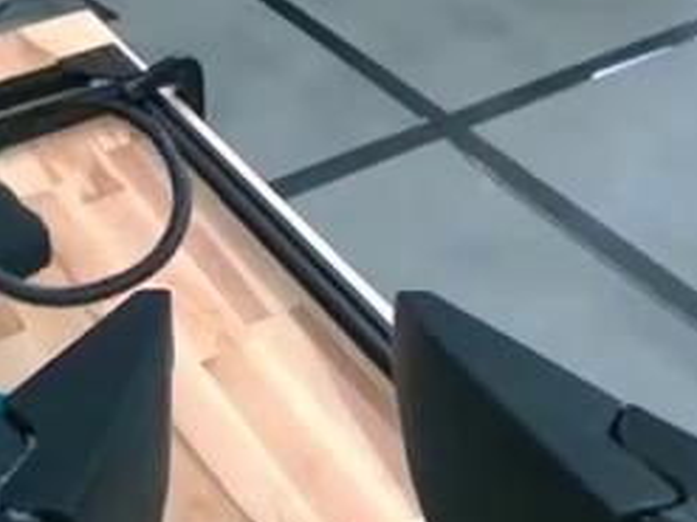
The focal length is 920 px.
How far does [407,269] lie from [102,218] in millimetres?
1294

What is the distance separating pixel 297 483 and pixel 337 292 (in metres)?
0.151

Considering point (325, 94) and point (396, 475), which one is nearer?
point (396, 475)

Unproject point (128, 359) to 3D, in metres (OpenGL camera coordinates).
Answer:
(-0.020, -0.009, -0.083)

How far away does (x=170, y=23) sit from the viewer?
2.639m

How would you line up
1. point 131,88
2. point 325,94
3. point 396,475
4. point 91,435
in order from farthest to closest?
point 325,94
point 131,88
point 396,475
point 91,435

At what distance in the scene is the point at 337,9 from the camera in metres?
2.769

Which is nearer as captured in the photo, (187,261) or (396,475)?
(396,475)

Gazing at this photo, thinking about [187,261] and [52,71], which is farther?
[52,71]

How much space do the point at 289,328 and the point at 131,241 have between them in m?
0.146

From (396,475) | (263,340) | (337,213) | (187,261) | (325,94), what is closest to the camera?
(396,475)

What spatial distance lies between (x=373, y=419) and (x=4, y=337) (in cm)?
25.2

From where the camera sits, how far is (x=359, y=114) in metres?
2.367

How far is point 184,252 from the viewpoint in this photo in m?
0.684

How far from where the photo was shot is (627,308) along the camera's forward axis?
193.6 centimetres

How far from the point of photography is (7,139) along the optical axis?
2.335 ft

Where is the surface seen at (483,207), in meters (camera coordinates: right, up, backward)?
(0.294, 0.124, -2.127)

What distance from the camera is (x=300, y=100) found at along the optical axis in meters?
2.393

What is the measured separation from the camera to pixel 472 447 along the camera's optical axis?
0.289ft

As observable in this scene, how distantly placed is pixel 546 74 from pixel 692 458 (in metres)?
2.601

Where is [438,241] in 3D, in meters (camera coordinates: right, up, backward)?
(0.186, 0.046, -2.033)

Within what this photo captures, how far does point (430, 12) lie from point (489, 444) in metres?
2.820

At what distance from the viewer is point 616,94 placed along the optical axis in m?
2.523
